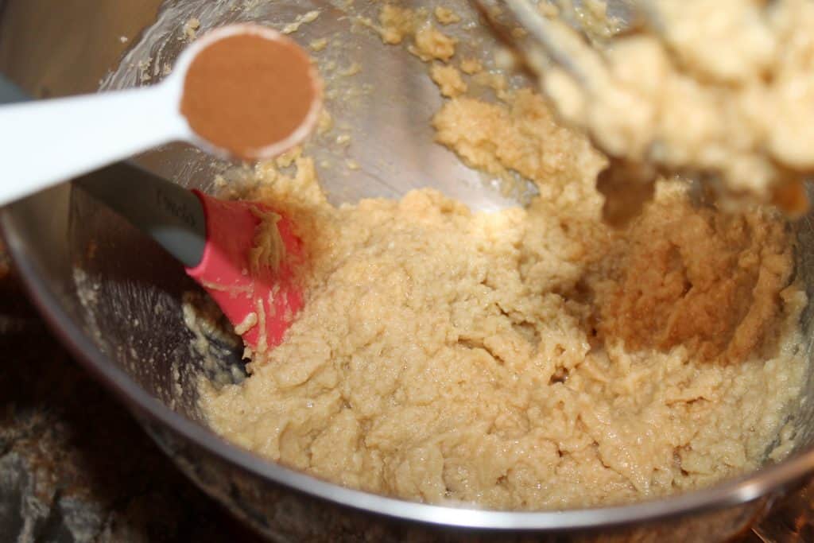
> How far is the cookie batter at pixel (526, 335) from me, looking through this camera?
0.424 m
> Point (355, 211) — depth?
0.441 m
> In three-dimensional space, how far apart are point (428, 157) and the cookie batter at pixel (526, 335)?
0.081 m
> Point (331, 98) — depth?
0.445 m
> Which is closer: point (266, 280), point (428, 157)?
point (266, 280)
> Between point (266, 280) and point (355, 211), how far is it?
0.058 m
